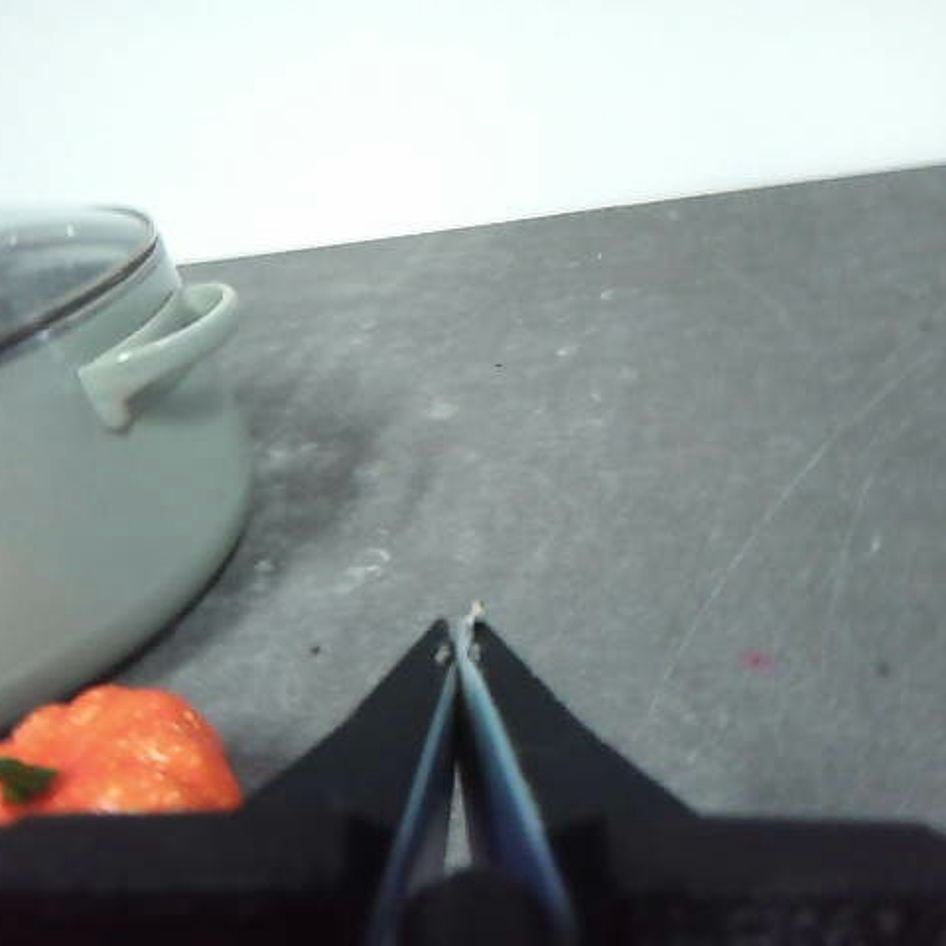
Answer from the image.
To move the pot @ column 12, row 511 toward the frame edge it is already nearest, should the wrist yaw left or right?
right
Would shifting the gripper to the left, as the camera sees it, shrink its sideways misalignment with the pumpkin?
yes
